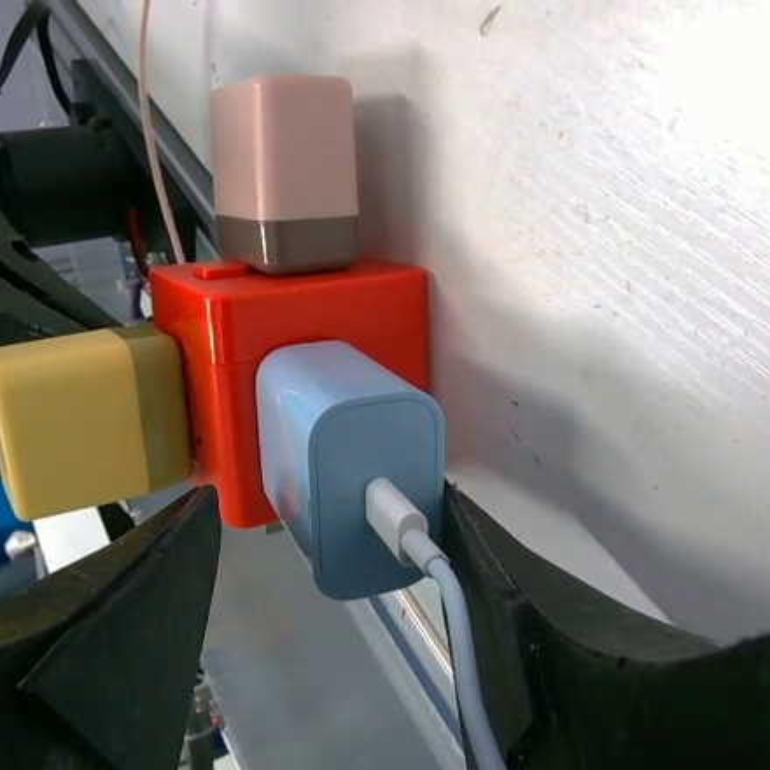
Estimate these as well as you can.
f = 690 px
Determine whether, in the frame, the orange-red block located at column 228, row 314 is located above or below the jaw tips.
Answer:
The orange-red block located at column 228, row 314 appears above the jaw tips in the frame.
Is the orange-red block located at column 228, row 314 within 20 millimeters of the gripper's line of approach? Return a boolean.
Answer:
false
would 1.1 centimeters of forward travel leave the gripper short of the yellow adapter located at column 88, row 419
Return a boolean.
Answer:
true
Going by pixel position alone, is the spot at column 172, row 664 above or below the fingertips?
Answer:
The spot at column 172, row 664 appears below the fingertips in the shot.
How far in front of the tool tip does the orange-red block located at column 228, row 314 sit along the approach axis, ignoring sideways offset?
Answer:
Around 1.3 inches forward.
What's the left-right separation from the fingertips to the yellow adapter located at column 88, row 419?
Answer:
Roughly 2.3 inches left.
